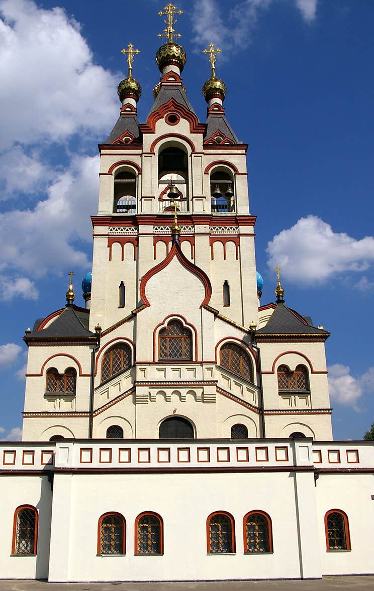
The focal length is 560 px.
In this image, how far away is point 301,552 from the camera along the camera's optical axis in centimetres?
1524

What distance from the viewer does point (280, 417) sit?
81.2 ft

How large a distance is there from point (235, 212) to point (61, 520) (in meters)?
19.6

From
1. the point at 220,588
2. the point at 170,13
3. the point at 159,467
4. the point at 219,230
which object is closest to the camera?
the point at 220,588

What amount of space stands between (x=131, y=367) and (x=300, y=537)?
11.6m

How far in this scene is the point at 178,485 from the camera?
52.1 ft

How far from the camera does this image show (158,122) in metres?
32.2

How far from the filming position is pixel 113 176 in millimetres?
31344

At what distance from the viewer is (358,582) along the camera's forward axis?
14.5m

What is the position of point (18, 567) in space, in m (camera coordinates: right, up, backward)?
(-4.78, -7.71, -15.43)

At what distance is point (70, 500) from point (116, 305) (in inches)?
535

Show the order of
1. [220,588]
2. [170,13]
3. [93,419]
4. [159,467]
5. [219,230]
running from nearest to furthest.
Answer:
1. [220,588]
2. [159,467]
3. [93,419]
4. [219,230]
5. [170,13]

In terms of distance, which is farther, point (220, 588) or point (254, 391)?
point (254, 391)

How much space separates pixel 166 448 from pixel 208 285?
11030 mm

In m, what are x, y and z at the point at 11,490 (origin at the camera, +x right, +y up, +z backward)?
(-5.19, -5.78, -16.17)

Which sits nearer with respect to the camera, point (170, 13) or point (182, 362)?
point (182, 362)

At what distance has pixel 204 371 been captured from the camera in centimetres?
2464

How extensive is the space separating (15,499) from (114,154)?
2098cm

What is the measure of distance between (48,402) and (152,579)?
38.4ft

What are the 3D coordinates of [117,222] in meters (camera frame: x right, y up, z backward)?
(-3.71, 3.90, -29.70)

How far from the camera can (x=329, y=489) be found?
54.6ft

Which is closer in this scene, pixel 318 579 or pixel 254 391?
pixel 318 579

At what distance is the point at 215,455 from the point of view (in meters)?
16.3
